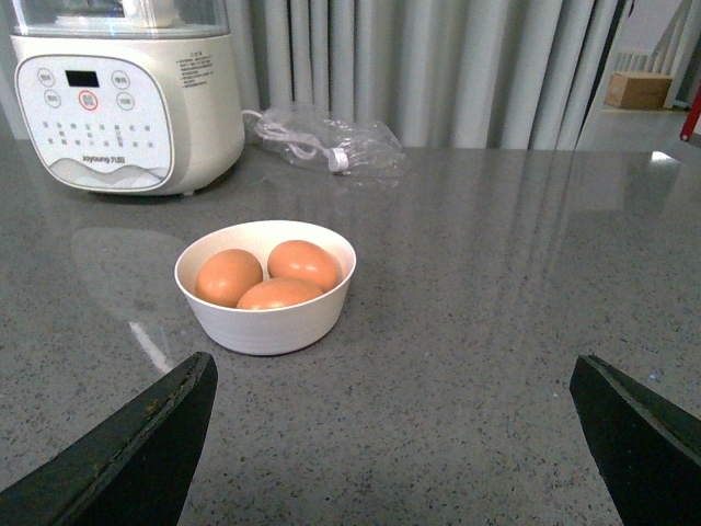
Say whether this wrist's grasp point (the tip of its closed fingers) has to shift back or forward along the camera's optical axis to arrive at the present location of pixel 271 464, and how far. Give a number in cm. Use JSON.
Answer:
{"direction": "forward", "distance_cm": 11.3}

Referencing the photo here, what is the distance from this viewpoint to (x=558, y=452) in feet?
0.726

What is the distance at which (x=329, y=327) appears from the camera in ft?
0.953

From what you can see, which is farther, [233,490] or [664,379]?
[664,379]

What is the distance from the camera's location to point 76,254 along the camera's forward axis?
392 mm

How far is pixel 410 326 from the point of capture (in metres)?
0.309

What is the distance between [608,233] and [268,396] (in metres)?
0.383

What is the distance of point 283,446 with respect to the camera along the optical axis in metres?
0.222

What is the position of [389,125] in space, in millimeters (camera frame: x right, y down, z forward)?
(65, -243, 738)

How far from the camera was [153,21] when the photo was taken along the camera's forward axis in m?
0.417

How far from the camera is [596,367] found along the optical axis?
0.092 m

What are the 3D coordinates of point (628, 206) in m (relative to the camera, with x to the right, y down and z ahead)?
(0.328, -0.074, 0.512)

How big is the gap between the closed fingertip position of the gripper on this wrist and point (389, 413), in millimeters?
153

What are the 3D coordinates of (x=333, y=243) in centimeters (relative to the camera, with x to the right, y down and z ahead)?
(-1.3, -1.8, 31.9)

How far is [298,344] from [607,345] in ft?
0.682

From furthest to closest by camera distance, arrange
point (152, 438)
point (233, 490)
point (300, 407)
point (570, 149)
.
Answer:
point (570, 149)
point (300, 407)
point (233, 490)
point (152, 438)

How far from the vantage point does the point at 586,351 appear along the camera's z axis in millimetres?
289

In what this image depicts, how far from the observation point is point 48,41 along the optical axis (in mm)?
397

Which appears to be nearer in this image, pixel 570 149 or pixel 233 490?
pixel 233 490

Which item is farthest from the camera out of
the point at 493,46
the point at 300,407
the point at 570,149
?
the point at 570,149

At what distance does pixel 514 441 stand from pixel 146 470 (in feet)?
0.663

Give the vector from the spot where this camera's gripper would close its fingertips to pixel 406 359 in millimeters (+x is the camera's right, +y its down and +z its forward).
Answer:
(28, 36, 178)

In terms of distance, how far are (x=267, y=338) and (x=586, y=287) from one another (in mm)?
262

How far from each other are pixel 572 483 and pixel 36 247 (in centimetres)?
46.2

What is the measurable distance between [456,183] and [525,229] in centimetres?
14.6

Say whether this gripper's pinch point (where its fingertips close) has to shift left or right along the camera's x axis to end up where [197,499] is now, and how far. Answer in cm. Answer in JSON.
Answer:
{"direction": "left", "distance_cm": 7.8}
